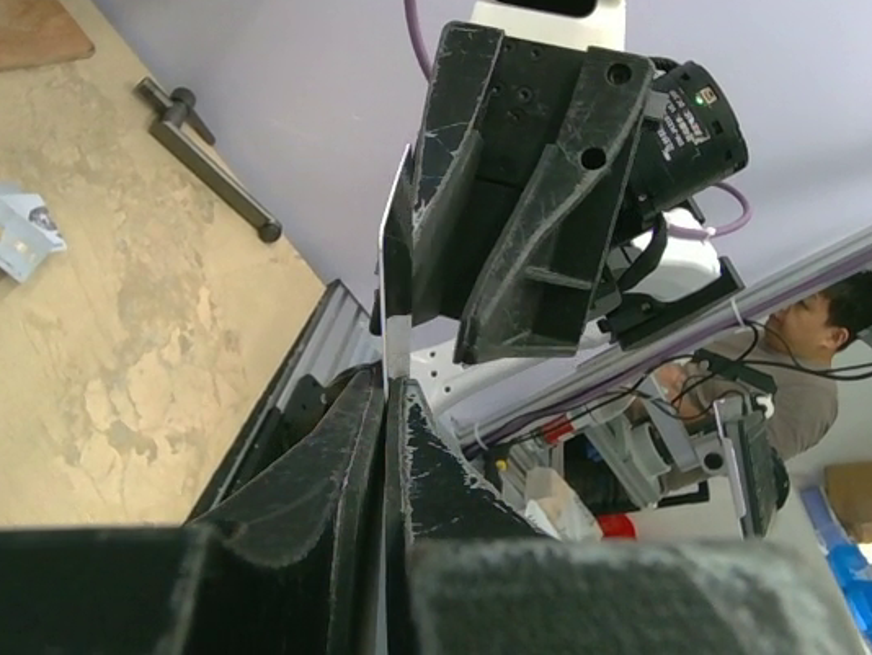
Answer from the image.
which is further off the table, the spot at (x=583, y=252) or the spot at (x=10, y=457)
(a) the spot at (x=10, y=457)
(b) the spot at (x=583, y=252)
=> b
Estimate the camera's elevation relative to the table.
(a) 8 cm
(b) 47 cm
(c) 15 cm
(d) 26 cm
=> b
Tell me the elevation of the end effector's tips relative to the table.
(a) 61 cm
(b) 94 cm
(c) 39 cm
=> c
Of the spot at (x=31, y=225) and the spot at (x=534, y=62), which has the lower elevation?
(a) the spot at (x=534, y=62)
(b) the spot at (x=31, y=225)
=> b
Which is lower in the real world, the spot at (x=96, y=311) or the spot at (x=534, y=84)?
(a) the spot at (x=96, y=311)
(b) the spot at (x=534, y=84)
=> a
